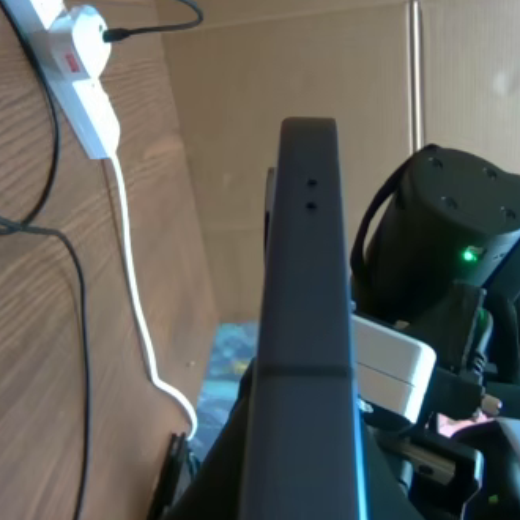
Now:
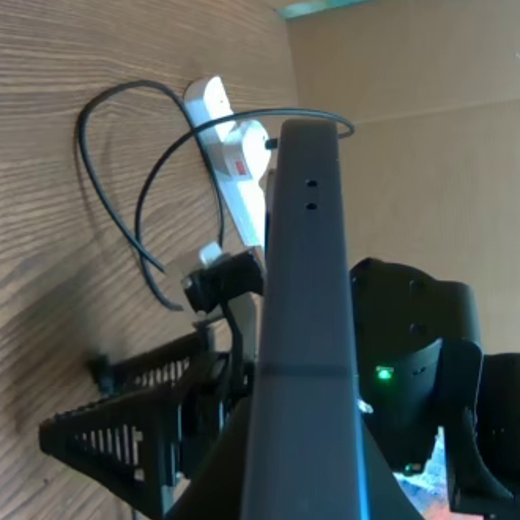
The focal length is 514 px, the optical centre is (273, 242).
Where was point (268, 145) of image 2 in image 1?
[108, 37]
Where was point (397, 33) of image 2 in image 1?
out of view
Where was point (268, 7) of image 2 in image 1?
out of view
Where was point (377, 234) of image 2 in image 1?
[244, 148]
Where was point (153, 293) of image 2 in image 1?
out of view
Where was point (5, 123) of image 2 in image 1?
out of view
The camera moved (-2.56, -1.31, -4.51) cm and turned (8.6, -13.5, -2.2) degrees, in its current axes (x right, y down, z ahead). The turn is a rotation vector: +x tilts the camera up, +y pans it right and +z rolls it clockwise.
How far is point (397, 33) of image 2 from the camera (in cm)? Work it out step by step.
Match in image 1: out of view, so can't triangulate
Estimated depth: about 93.6 cm
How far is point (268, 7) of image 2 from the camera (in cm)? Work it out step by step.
Match in image 1: out of view, so can't triangulate
Estimated depth: about 87.4 cm
